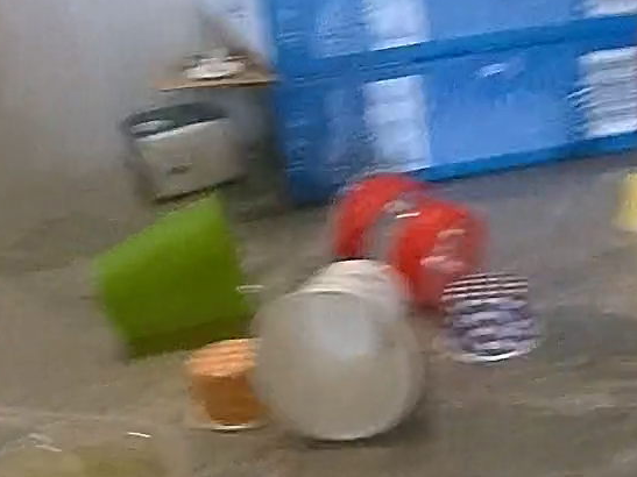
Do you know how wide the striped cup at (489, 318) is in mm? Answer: About 46 mm
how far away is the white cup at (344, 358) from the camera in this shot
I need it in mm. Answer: About 368 mm
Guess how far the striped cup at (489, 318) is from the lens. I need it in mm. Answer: About 422 mm
